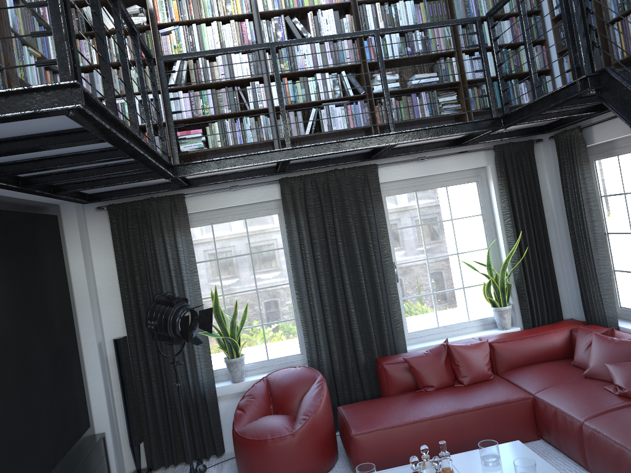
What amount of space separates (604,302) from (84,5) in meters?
5.25

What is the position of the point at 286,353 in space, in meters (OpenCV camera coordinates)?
(-0.28, 1.33, 5.20)

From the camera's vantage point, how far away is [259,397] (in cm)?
460

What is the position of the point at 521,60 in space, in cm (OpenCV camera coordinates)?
(194, -146, 515)

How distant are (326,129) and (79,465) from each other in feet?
10.8

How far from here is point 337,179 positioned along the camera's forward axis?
16.7 ft

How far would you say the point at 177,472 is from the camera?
470cm

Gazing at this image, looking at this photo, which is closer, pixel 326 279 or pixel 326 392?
pixel 326 392

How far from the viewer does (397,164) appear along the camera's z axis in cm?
524

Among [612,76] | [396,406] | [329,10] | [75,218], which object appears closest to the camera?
[612,76]

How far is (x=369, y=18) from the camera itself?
500cm

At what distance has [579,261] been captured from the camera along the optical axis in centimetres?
506

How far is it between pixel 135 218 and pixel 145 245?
257 millimetres

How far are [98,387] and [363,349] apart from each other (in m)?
2.33

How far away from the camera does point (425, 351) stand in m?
4.73

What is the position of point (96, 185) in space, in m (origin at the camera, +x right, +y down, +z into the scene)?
(-1.62, -0.21, 4.03)

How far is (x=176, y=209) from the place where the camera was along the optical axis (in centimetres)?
490

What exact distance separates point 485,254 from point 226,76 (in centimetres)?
303

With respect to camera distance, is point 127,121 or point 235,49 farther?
point 127,121

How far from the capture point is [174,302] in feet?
13.7

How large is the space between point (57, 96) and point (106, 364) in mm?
3539

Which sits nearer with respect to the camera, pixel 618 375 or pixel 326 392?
pixel 618 375

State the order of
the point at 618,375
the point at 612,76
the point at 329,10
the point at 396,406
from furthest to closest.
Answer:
the point at 329,10 > the point at 396,406 > the point at 618,375 > the point at 612,76
